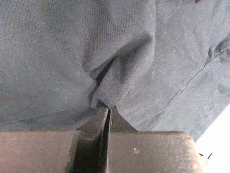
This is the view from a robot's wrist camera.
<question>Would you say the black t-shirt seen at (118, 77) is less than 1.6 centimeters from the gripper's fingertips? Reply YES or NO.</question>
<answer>NO.</answer>
